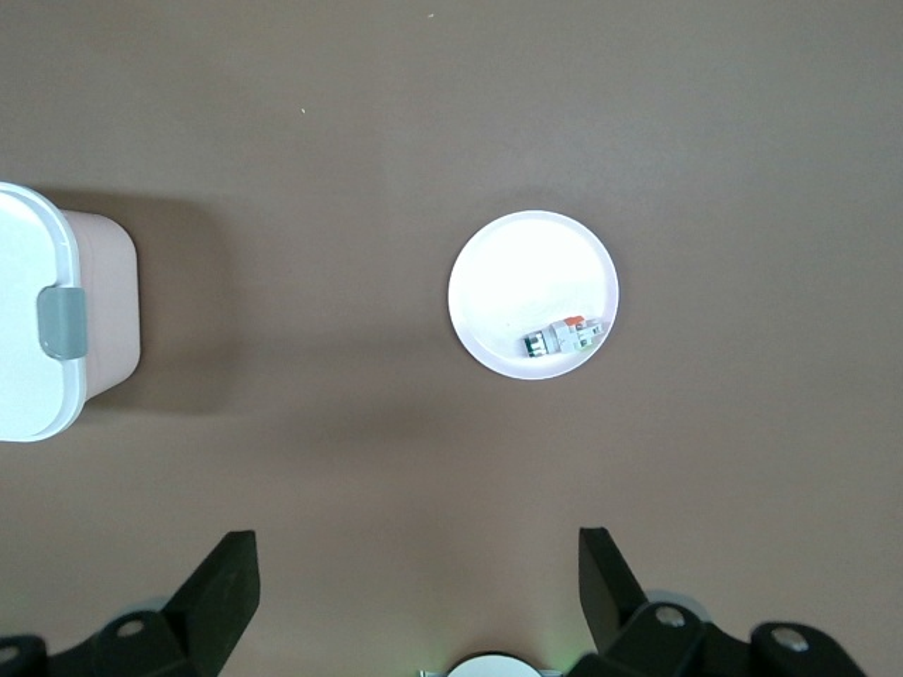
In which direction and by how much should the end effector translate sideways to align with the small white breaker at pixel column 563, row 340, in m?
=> right 0.130 m
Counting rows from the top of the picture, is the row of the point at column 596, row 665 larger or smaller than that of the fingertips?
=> larger
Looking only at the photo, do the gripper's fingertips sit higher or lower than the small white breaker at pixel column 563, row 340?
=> lower
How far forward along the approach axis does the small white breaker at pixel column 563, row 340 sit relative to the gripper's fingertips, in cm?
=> 41.8 cm
